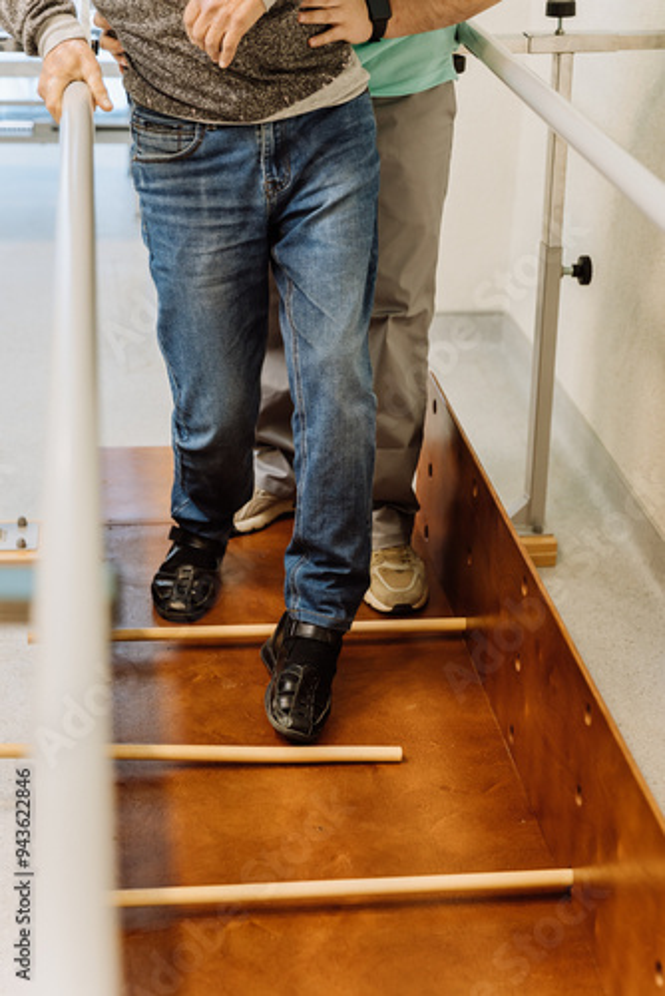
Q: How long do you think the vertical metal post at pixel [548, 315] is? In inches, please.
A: About 40.9 inches
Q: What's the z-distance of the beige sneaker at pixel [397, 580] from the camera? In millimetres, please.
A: About 3740 millimetres
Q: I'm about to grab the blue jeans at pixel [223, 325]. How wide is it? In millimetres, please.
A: About 347 millimetres
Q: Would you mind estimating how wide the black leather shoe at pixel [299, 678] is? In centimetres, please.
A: About 10.0 centimetres
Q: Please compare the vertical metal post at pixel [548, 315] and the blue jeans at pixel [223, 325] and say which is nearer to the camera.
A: The blue jeans
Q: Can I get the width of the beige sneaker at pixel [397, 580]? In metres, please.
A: About 0.104 metres
